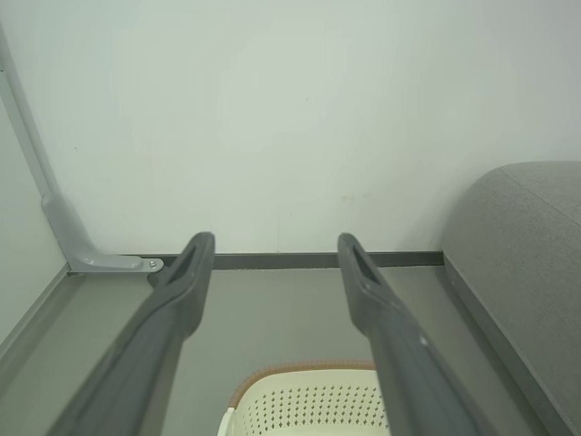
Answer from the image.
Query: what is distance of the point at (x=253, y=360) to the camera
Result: 60 cm.
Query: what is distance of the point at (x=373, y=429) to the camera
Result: 50 cm.
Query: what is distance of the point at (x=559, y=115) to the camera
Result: 65 cm.
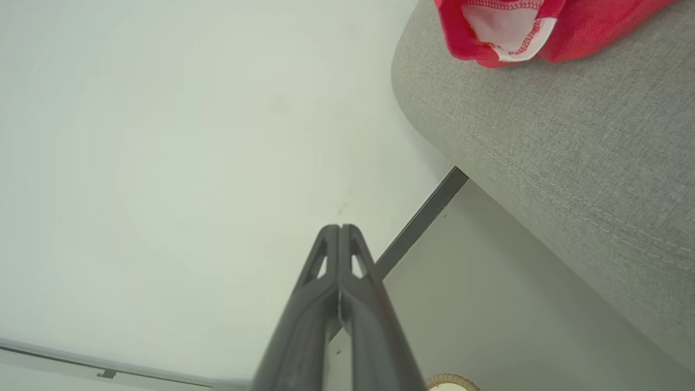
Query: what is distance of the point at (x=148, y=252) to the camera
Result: 68 cm.
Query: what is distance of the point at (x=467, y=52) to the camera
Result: 20 cm.
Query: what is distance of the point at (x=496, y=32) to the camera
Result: 20 cm.
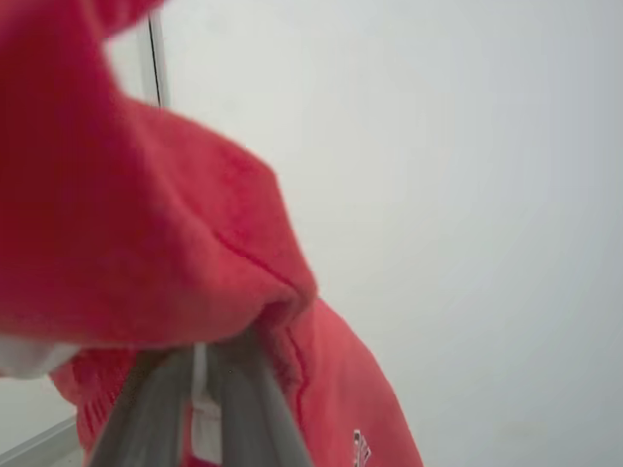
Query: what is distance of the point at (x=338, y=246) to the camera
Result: 67 cm.
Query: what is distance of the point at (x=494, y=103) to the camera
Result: 51 cm.
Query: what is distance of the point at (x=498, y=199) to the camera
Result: 53 cm.
